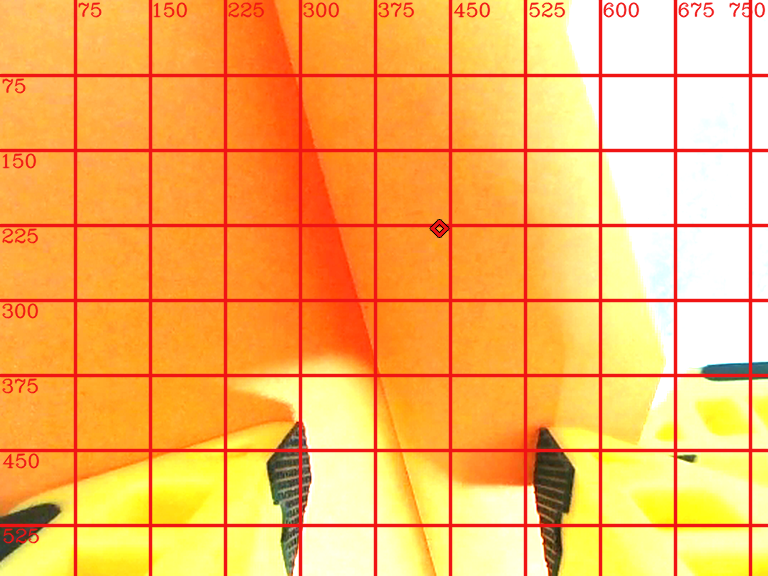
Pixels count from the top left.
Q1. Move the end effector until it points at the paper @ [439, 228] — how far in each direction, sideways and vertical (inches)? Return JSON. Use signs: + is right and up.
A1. {"right_in": 0.1, "up_in": 1.6}

